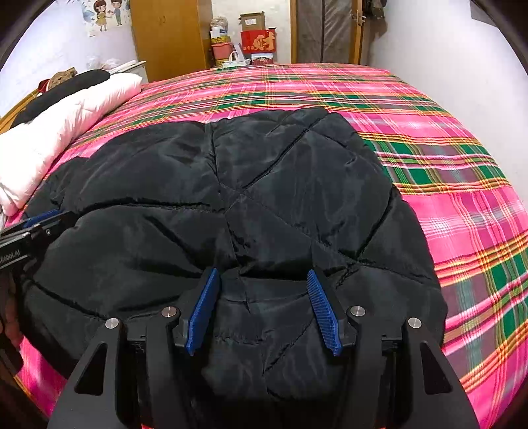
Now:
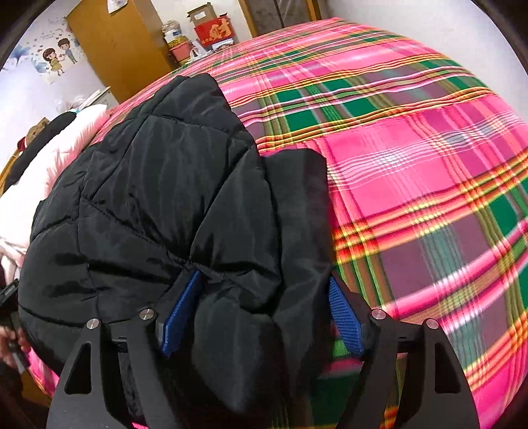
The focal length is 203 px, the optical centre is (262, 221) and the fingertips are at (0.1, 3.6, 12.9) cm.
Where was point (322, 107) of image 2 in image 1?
[394, 167]
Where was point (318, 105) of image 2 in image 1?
[391, 164]
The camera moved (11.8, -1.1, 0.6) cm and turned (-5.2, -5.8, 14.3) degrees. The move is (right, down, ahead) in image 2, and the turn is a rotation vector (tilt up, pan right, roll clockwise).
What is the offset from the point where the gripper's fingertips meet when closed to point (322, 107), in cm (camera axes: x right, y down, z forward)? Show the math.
In image 1: (394, 167)
Lens distortion: too large to triangulate
Depth by eye ≈ 21.5 cm
Right of the camera ≈ 7.5 cm
Down from the camera ≈ -14.2 cm
From the fingertips = (right, down, depth) - fingertips = (7.5, -14.2, 21.5) - (0.1, 3.6, 12.9) = (7.4, -17.8, 8.6) cm
Would closing now pinch that exact spot? no
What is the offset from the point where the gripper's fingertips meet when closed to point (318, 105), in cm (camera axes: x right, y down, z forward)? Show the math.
In image 1: (391, 164)
Lens distortion: too large to triangulate
Depth by eye ≈ 21.9 cm
Right of the camera ≈ 7.2 cm
Down from the camera ≈ -14.7 cm
From the fingertips = (right, down, depth) - fingertips = (7.2, -14.7, 21.9) - (0.1, 3.6, 12.9) = (7.1, -18.3, 9.0) cm
Would closing now pinch that exact spot? no
